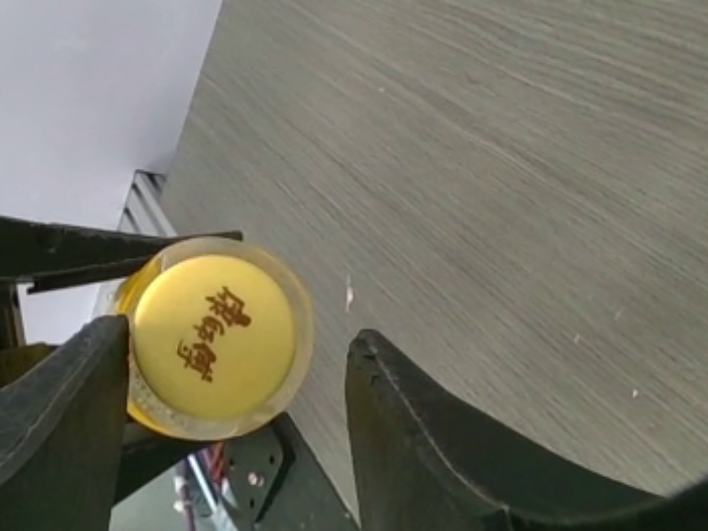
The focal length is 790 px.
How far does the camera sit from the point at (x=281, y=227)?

Roughly 22.1 inches from the viewpoint.

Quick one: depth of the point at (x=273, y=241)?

The depth is 22.3 inches.

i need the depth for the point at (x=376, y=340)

Close to 5.2 inches.

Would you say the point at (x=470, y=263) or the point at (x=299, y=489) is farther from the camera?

The point at (x=299, y=489) sits farther back.

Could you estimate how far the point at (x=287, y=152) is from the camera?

Its depth is about 22.1 inches.

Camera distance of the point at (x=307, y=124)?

Depth: 21.5 inches.

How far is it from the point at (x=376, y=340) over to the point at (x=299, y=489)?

Roughly 15.6 inches in a straight line.

